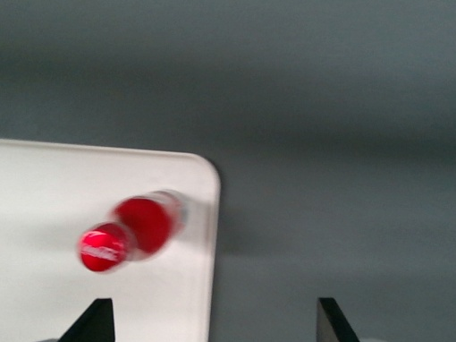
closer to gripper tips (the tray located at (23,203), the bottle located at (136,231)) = the bottle
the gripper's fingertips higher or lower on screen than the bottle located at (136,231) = lower
